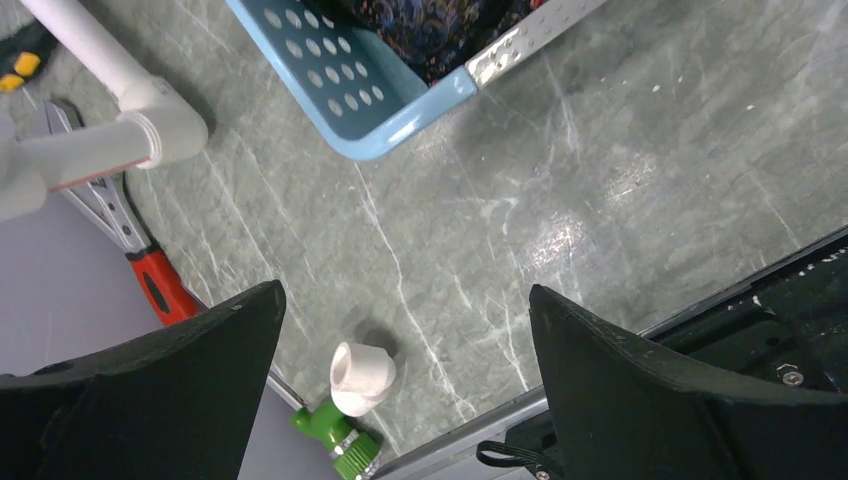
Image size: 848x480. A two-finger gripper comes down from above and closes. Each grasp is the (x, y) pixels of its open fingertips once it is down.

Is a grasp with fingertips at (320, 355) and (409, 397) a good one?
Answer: Yes

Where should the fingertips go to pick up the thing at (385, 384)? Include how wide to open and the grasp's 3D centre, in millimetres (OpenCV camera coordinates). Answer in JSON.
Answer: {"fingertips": [[325, 352], [406, 385]], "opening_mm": 67, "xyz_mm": [-43, 95, 325]}

